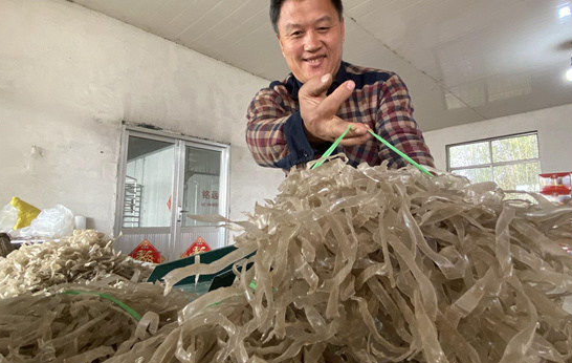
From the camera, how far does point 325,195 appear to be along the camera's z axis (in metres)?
0.31

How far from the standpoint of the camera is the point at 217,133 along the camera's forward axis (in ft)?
12.6

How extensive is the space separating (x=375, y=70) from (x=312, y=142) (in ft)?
1.47

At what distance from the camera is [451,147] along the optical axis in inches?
263

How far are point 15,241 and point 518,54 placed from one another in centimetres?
505

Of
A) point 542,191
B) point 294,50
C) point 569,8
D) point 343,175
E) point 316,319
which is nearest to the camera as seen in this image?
point 316,319

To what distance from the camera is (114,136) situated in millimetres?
3104

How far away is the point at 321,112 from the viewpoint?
22.7 inches

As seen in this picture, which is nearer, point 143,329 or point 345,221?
point 345,221

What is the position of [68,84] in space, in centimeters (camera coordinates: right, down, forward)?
(-191, -87, 289)

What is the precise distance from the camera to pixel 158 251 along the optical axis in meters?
3.32

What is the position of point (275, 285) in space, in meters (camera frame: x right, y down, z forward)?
(-0.01, 0.09, 0.27)

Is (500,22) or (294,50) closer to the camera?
(294,50)

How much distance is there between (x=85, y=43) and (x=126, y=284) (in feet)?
10.8

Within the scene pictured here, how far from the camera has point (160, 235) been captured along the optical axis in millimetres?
3368

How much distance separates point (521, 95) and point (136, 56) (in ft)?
18.6

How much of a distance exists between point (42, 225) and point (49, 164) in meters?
0.91

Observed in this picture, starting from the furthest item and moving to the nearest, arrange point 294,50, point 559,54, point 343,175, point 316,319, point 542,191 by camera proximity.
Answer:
point 542,191 > point 559,54 > point 294,50 > point 343,175 > point 316,319

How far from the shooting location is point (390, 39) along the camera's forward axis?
3.40 metres

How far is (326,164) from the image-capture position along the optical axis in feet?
1.27

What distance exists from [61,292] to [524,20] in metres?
4.14

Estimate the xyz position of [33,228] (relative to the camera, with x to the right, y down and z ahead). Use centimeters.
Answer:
(-152, 28, 203)

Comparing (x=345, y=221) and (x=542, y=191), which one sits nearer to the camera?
(x=345, y=221)
